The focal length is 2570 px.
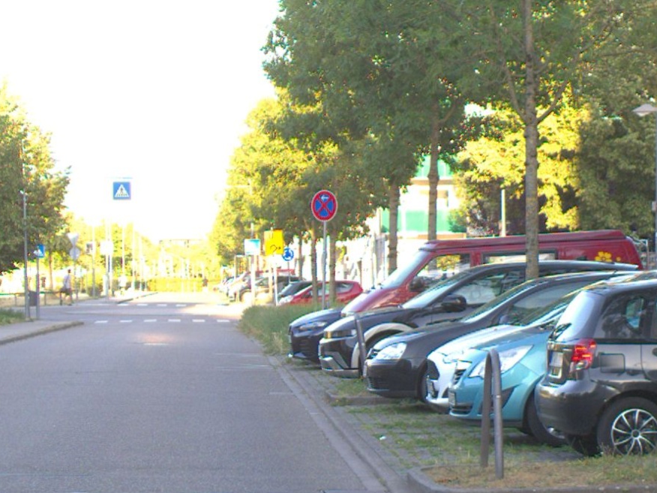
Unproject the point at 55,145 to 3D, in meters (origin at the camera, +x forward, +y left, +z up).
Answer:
(77.75, 8.27, 3.05)

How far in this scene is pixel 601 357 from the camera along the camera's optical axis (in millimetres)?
20369

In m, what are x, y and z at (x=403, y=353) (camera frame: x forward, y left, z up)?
(28.21, -0.83, -1.16)

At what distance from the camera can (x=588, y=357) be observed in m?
20.5

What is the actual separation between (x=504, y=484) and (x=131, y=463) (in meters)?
4.49

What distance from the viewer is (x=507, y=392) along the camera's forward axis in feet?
74.4

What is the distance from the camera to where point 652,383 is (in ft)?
66.3

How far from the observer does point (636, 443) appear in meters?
20.1

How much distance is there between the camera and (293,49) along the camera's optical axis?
50994 mm

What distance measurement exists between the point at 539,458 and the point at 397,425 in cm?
508

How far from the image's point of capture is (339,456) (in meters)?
22.9

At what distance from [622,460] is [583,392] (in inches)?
74.4

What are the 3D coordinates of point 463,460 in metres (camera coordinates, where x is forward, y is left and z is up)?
(21.88, -1.15, -1.81)

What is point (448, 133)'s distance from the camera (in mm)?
43244

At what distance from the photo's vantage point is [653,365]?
20.3m
